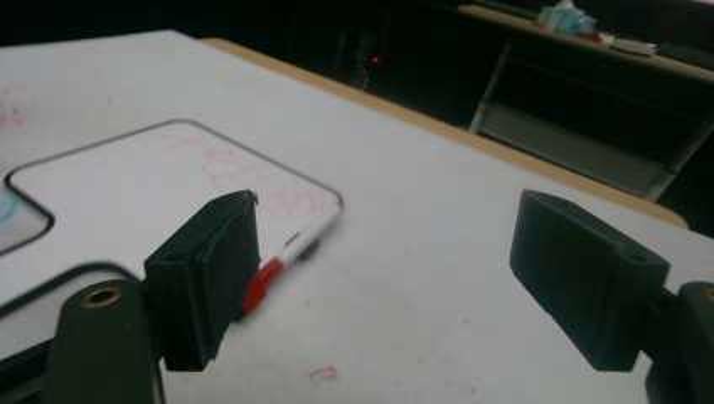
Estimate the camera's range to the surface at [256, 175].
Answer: I'd estimate 12.4 inches.
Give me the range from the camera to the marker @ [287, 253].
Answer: Approximately 9.4 inches.
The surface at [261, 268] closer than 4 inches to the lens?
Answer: No.
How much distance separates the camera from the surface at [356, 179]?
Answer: It's 13.6 inches away.
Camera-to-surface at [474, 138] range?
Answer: Looks like 20.5 inches.
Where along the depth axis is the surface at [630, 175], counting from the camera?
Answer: I'd estimate 56.6 inches.
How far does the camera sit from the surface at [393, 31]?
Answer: Roughly 73.6 inches.
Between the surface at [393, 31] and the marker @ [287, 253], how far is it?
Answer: Close to 74.0 inches.
